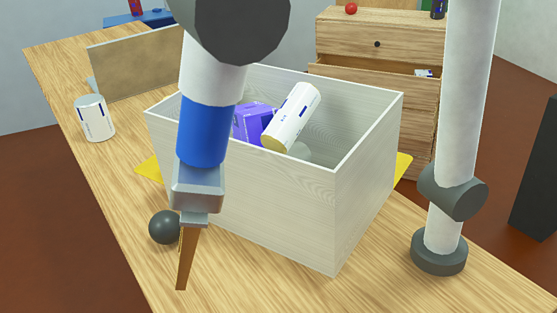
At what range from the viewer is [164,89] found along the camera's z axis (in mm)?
1341

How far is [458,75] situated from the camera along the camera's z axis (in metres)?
0.495

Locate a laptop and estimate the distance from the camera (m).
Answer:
(136, 63), 1.231 m

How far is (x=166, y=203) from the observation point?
88.3 cm

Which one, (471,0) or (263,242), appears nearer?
(471,0)

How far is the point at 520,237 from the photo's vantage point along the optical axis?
193.4cm

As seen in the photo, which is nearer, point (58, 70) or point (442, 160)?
point (442, 160)

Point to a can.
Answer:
(290, 117)

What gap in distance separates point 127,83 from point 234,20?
108.8 centimetres

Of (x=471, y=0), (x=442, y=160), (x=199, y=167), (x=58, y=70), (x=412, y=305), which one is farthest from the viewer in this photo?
(x=58, y=70)

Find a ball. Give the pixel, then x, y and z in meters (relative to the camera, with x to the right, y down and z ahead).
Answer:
(164, 227), at (-0.202, 0.126, 0.747)

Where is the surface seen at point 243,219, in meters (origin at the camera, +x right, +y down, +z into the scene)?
(-0.063, 0.113, 0.753)

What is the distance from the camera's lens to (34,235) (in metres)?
2.172

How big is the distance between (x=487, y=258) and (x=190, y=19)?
2.134ft

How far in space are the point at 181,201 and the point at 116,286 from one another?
1.732m

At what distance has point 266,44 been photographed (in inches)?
11.54

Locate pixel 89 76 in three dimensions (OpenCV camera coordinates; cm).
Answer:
(-66.0, -28.0, 147.2)

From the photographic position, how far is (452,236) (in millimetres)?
654

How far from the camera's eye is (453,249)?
67.6 cm

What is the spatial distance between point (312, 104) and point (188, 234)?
42.5 cm
